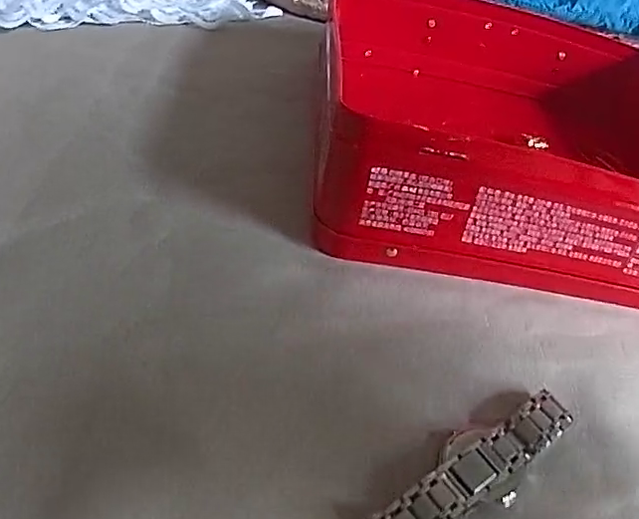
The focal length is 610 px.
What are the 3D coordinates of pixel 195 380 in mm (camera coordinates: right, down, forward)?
(-42, 41, 204)

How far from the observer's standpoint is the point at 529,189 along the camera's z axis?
23.7cm

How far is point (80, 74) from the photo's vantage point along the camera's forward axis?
0.37 m

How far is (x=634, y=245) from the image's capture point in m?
0.25

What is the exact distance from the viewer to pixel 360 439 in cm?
19.5

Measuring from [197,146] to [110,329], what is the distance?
13.2cm

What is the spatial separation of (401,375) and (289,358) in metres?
0.04

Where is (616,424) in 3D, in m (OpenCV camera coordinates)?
(0.119, 0.061, 0.216)

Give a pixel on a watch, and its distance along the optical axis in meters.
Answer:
(469, 478), 0.182 meters

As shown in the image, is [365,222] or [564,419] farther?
[365,222]

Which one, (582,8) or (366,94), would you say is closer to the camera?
(366,94)

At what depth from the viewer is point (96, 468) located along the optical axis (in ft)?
0.56

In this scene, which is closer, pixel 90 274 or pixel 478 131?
pixel 90 274

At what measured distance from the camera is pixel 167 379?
0.20 metres

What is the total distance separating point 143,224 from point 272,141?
9.5 cm

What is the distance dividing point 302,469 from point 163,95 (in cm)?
25.7

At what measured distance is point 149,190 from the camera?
28.1 centimetres

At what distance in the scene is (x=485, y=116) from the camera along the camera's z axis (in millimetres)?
405
